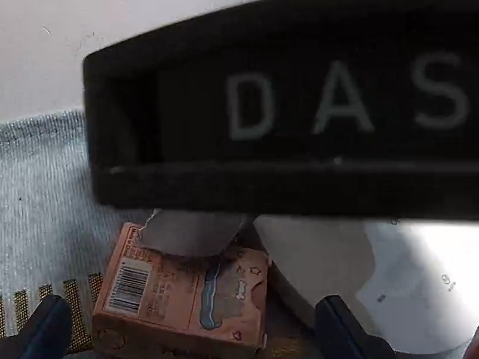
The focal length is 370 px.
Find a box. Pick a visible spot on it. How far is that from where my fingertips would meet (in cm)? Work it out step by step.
Where the fingertips would meet: pixel (190, 297), depth ~ 13.1 cm
Box: pixel (193, 315), depth ~ 11.5 cm
Ahead = object depth - fingertip depth = 11.5 - 13.1 = -1.6 cm
Right of the fingertips ~ 0.1 cm
Down from the fingertips ~ 0.2 cm
Straight-line distance = sqrt(ahead**2 + right**2 + down**2) = sqrt((-1.6)**2 + 0.1**2 + 0.2**2) = 1.6 cm
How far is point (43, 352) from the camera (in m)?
0.089
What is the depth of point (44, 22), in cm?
13.9
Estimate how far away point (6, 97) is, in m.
0.158
